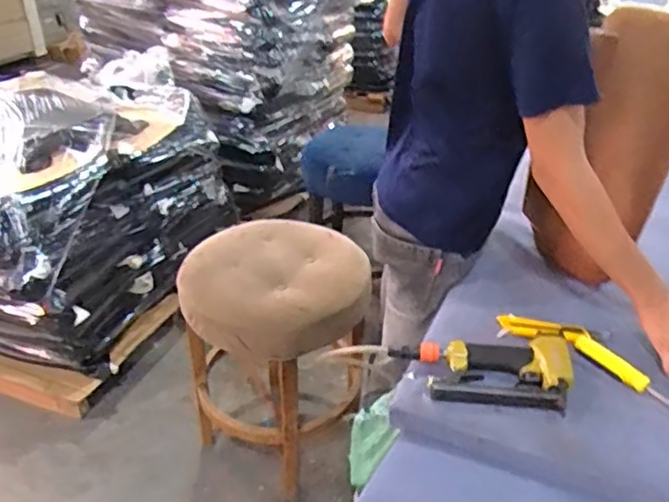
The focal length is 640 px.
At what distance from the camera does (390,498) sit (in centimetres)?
78.3

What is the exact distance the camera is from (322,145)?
7.551ft

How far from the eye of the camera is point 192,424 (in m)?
1.899

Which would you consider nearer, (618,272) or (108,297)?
(618,272)

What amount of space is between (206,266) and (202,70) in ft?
4.343

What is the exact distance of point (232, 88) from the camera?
2580 millimetres

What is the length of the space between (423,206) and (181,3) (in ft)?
6.012

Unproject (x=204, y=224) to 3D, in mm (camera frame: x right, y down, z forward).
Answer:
(-474, -97, 2320)

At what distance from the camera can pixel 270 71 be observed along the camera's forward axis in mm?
2432

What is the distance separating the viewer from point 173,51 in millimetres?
2562

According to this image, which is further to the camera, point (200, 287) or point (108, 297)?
point (108, 297)

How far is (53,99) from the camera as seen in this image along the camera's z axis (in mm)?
2267

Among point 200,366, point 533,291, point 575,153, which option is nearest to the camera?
point 575,153

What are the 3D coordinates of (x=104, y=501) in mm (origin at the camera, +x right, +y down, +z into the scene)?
(-611, 665, 1694)

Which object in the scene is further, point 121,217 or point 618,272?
point 121,217

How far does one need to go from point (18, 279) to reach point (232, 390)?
0.727 meters

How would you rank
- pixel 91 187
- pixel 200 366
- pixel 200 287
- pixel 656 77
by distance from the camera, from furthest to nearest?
pixel 91 187 → pixel 200 366 → pixel 200 287 → pixel 656 77

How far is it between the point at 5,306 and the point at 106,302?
0.279 meters

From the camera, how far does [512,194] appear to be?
4.199 ft

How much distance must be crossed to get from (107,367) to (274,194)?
3.975 ft

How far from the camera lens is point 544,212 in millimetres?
1113

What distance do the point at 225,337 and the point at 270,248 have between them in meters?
0.246

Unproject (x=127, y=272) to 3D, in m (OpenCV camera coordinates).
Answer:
(-0.664, 0.069, 2.049)
